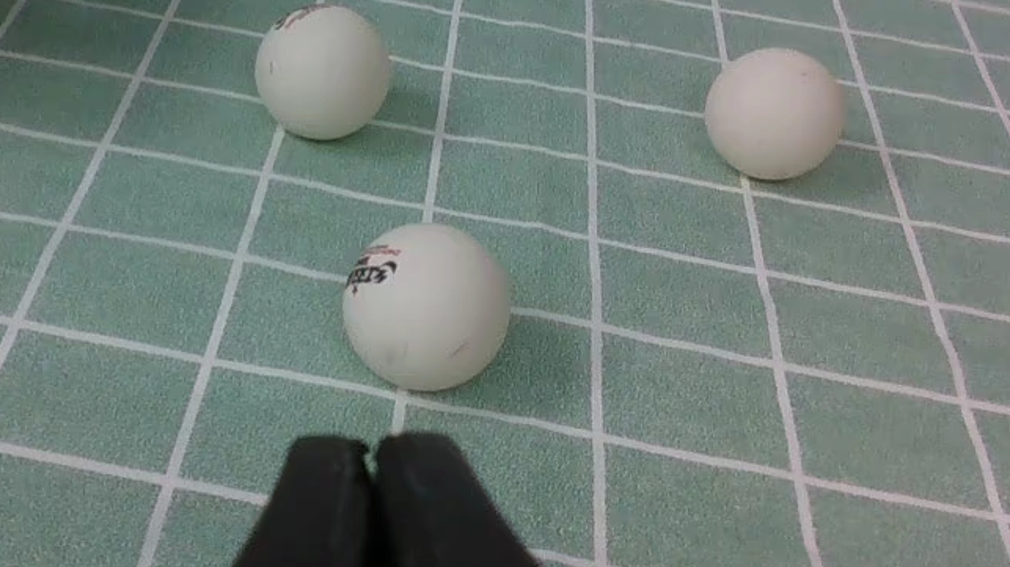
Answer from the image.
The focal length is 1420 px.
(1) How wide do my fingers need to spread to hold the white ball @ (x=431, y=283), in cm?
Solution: About 4.0 centimetres, judging by the image.
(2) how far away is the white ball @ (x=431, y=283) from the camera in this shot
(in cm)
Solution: The white ball @ (x=431, y=283) sits about 33.1 centimetres away.
